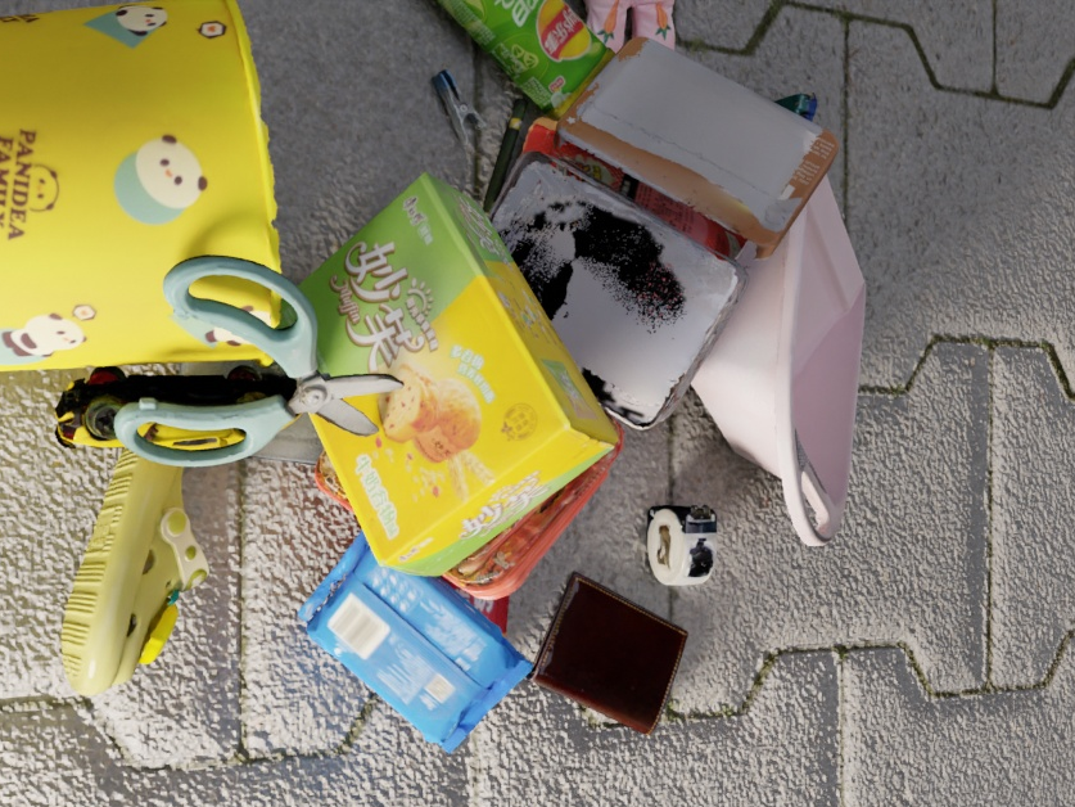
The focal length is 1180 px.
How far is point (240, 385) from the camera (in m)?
0.720
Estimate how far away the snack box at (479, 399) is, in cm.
76.1
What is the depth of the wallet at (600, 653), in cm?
96.2
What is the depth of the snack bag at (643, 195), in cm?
94.0
